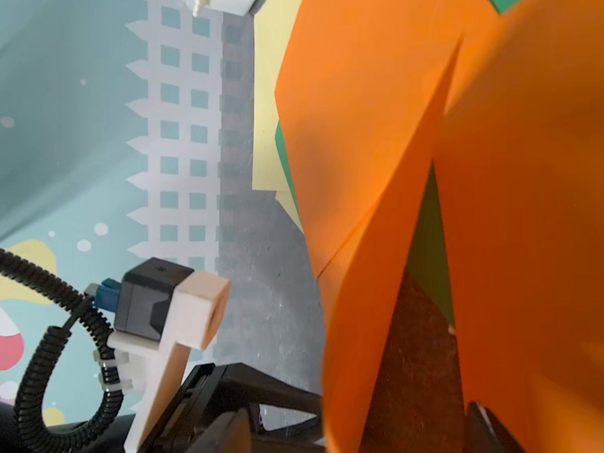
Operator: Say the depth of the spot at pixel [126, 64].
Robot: 26.0 in
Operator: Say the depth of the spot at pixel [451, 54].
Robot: 5.6 in
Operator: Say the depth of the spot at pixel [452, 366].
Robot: 5.4 in
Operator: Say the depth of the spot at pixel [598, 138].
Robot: 3.5 in
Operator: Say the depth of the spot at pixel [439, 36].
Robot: 5.8 in
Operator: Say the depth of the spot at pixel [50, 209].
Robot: 25.5 in
